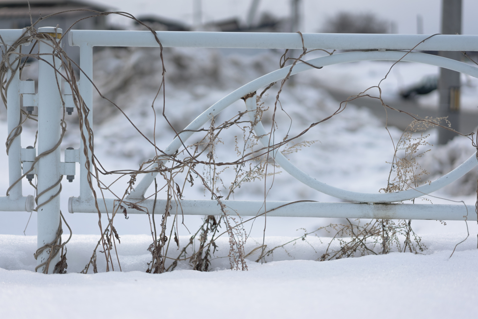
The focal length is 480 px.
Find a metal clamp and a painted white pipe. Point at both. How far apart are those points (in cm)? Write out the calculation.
Metal clamp: pixel (28, 95), depth ≈ 126.3 cm
Painted white pipe: pixel (44, 145), depth ≈ 125.7 cm
Gap across the image ≈ 14.2 cm
Depth gap = 126.3 - 125.7 = 0.6 cm
Total distance = √(gap across the image² + depth gap²) = √(14.2² + 0.6²) = 14.2 cm
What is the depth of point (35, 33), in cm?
124.7
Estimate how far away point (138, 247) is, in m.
1.304
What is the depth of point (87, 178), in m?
1.271
